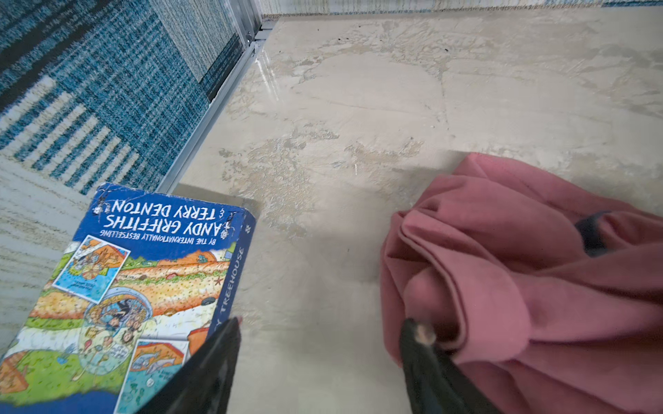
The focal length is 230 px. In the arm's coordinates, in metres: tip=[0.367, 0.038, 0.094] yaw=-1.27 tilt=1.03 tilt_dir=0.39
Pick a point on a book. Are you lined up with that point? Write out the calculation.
Book: pixel (136, 296)
Going straight down, the gripper lands at: (333, 343)
Error right in the picture ≈ -0.141 m
Error up in the picture ≈ 0.029 m
Picture right, in the arm's axes = (cos(yaw), sin(yaw)) = (cos(-1.27), sin(-1.27)) = (0.296, -0.955)
Picture up, in the arm's axes = (-sin(yaw), cos(yaw)) = (0.955, 0.296)
Move = error right · picture right + error up · picture up = -0.141 · (0.296, -0.955) + 0.029 · (0.955, 0.296) = (-0.014, 0.143) m
Goal = tip + move = (0.367, 0.038) + (-0.014, 0.143) = (0.353, 0.181) m
Length of the move = √((-0.014)² + 0.143²) = 0.144 m
Lined up (within 0.02 m)? 0.144 ≥ 0.02, so no
